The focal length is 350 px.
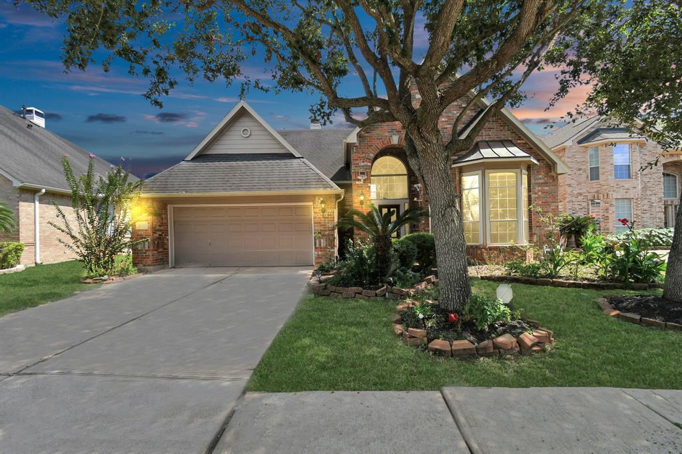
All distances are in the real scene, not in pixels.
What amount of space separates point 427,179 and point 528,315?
281 centimetres

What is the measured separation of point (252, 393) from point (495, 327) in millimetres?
3285

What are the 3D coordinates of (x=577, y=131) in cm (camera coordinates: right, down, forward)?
(1473, -595, 2192)

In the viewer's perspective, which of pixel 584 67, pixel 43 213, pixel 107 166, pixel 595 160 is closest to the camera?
pixel 584 67

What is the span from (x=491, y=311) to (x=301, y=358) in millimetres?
2596

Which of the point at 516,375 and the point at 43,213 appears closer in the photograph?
the point at 516,375

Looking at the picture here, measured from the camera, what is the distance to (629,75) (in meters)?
6.71

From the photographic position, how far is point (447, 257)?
5344 millimetres

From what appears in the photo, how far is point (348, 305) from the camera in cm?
679

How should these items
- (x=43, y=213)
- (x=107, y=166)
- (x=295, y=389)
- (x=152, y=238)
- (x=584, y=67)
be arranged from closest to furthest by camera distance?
(x=295, y=389) → (x=584, y=67) → (x=152, y=238) → (x=43, y=213) → (x=107, y=166)

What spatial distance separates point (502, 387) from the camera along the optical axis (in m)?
3.46

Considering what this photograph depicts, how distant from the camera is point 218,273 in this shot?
1157 centimetres

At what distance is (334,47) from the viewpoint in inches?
331

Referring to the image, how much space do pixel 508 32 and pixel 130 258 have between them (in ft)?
43.0

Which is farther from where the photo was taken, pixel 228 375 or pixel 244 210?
pixel 244 210

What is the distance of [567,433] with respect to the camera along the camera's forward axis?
2.73 m

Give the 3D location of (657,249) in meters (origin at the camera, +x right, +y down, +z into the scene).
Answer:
(14.15, 1.00, 15.74)

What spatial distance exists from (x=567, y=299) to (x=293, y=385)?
593cm

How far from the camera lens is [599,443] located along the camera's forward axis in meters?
2.61

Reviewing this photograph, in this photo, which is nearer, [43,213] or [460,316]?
[460,316]

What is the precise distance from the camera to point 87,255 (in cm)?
1066

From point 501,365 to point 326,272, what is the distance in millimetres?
6139

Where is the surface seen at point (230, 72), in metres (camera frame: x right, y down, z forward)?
(-2.59, -3.62, 8.27)
